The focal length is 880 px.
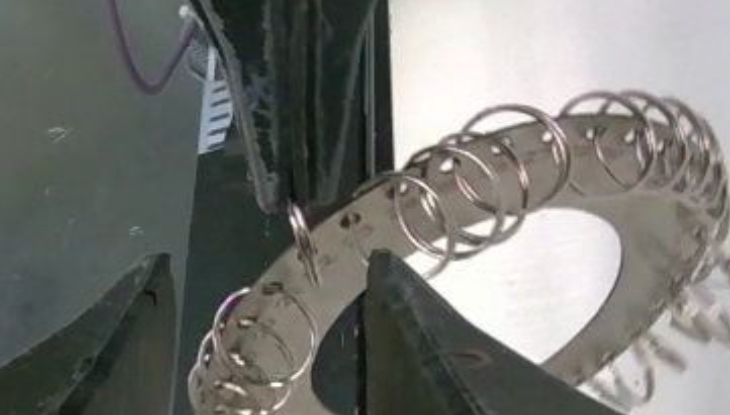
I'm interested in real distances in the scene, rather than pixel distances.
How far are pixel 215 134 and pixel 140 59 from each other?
0.120 meters

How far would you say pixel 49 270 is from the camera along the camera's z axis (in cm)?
63.4

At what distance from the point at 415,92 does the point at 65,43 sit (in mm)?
357

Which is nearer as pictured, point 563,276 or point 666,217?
point 666,217

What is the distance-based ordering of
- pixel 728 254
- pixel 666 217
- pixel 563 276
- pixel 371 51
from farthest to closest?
pixel 371 51
pixel 563 276
pixel 728 254
pixel 666 217

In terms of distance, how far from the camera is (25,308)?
63.2 centimetres

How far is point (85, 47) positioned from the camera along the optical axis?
0.710 meters

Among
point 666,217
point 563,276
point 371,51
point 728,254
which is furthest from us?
point 371,51

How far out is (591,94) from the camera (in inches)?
18.41

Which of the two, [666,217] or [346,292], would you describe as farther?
[666,217]

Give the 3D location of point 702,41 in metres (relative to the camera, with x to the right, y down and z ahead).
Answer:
(0.169, -0.084, 0.456)

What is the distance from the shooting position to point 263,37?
0.422 feet

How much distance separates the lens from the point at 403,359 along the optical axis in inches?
4.04

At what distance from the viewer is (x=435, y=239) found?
0.575ft

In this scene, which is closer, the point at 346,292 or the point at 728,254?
the point at 346,292

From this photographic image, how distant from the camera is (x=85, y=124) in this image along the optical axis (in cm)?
67.3

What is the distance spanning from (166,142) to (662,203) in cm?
47.3

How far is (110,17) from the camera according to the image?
0.708 meters

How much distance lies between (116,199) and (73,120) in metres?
0.102

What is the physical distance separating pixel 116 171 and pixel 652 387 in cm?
40.3

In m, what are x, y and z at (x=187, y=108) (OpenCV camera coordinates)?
(-0.131, -0.072, 0.623)

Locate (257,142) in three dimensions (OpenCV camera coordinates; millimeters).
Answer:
(-18, -11, 145)
